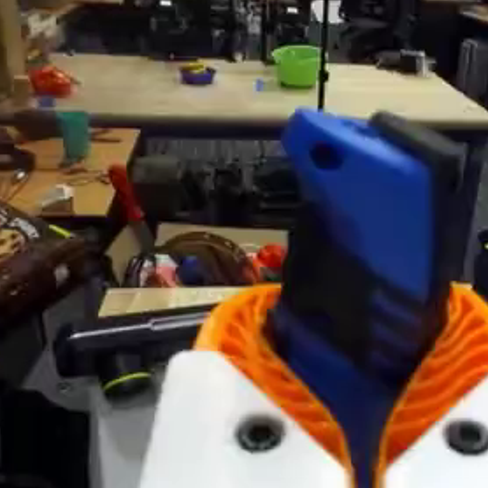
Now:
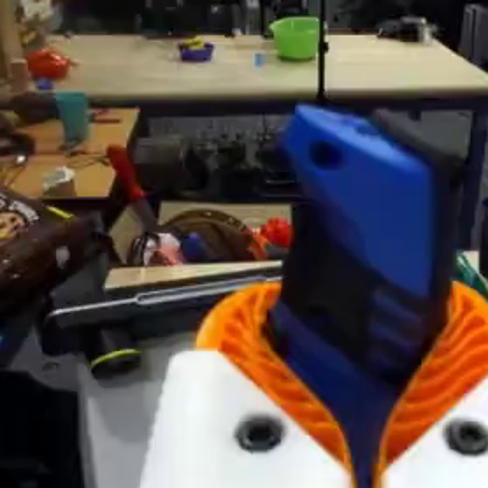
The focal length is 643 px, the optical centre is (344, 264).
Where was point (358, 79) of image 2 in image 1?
[356, 108]
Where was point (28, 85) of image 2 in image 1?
[30, 101]
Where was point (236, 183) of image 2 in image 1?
[232, 206]
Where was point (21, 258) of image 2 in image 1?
[21, 275]
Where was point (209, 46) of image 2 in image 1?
[211, 70]
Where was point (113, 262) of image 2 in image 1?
[109, 282]
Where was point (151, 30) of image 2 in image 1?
[154, 52]
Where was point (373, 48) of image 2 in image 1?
[371, 78]
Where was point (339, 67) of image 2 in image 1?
[338, 96]
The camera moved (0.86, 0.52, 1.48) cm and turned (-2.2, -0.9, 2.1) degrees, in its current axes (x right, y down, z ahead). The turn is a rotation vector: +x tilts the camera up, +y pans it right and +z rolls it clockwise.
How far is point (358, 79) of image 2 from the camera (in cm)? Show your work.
Same point in image 1: (356, 108)
Lens distortion: small
Corrected for the turn = (356, 108) rotated by (2.2, 0.9, -2.1) degrees = (360, 81)
Shift in x = 360 - 358 = 2 px, too small to triangulate
Depth by eye ≈ 288.2 cm
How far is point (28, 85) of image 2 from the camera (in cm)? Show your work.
Same point in image 1: (30, 101)
Lens distortion: small
Corrected for the turn = (30, 101) rotated by (2.2, 0.9, -2.1) degrees = (33, 87)
Shift in x = 33 - 28 = 5 px, too small to triangulate
Depth by eye ≈ 239.7 cm
